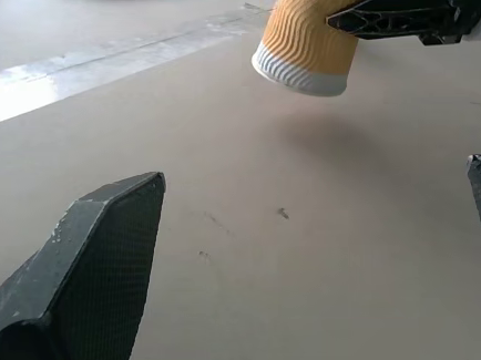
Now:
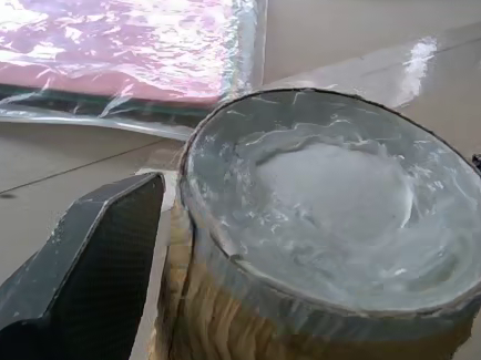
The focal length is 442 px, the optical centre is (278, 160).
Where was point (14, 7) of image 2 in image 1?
out of view
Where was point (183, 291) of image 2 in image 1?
on the gripper
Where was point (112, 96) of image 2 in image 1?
out of view
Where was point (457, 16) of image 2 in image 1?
[186, 12]
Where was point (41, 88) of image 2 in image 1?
out of view
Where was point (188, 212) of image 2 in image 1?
out of view
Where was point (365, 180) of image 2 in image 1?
out of view
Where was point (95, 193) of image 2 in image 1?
on the gripper
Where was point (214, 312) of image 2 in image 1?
out of view
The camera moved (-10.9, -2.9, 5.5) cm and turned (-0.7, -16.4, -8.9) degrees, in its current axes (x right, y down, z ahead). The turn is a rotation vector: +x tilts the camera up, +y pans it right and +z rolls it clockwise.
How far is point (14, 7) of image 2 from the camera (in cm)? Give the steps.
Match in image 1: out of view, so can't triangulate
Estimated depth ≈ 26.2 cm
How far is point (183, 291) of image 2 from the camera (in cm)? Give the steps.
Match in image 1: it moves with the camera, so can't triangulate
Estimated depth ≈ 6.5 cm
